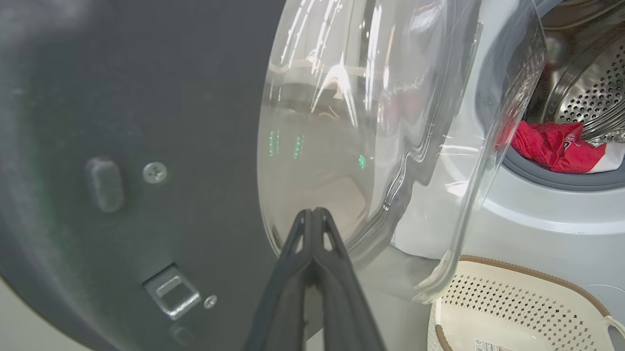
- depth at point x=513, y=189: 44.2 centimeters
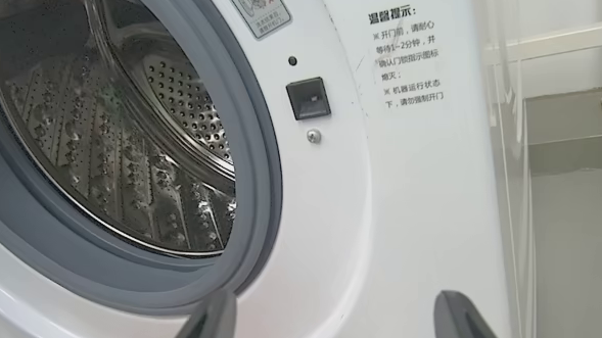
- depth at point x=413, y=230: 27.3 centimeters
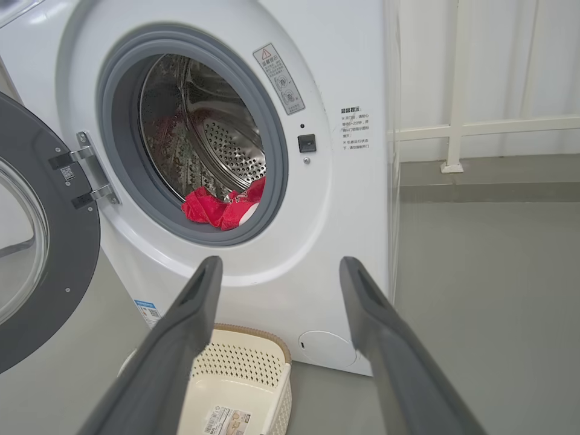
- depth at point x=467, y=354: 55.1 centimeters
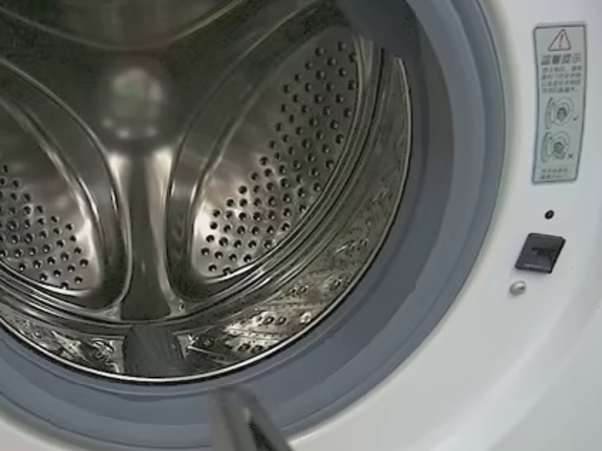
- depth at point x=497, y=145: 38.8 centimeters
